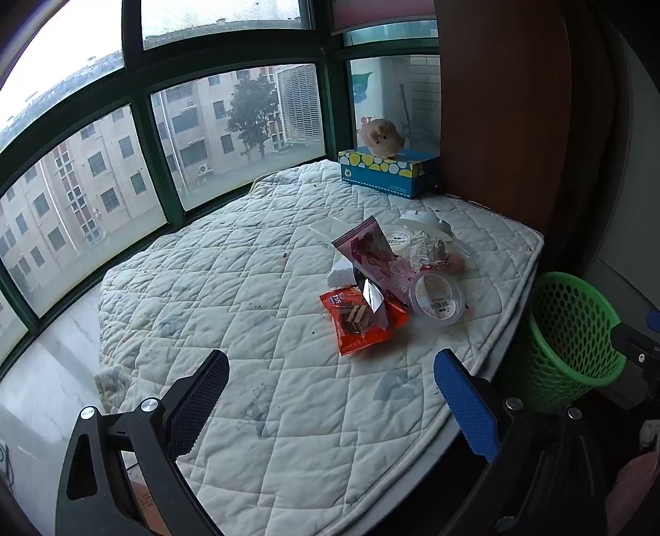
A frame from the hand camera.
<question>Estimate how far from the lens the red wrapper at pixel <363, 326> is. Answer in a sentence.</question>
<answer>The depth at the red wrapper at pixel <363, 326> is 27.8 cm.</answer>
<question>am i right that the spot at <342, 448> is further from camera than the pink pouch at pixel <371, 256>
(yes/no)</question>
<answer>No.</answer>
<question>Say the depth of the spot at <459, 101>. Answer in a sentence.</question>
<answer>The range from the camera to the spot at <459, 101> is 39.7 cm.</answer>
<question>Measure the red wrapper at pixel <363, 326> to the pink pouch at pixel <371, 256>, straight line. Answer in a sentence.</question>
<answer>Between the red wrapper at pixel <363, 326> and the pink pouch at pixel <371, 256>, the distance is 9.0 cm.</answer>
<question>From where this photo was taken, how far away is the spot at <402, 384>? Answer in a sentence.</question>
<answer>The photo places the spot at <402, 384> at a depth of 23.9 cm.</answer>
<question>how about the spot at <152, 188>, is it farther than 40 cm from the camera
(yes/no)</question>
<answer>Yes.</answer>
<question>depth of the spot at <222, 190>
Answer in a sentence.</question>
<answer>Along the camera's viewing axis, the spot at <222, 190> is 70.0 cm out.</answer>
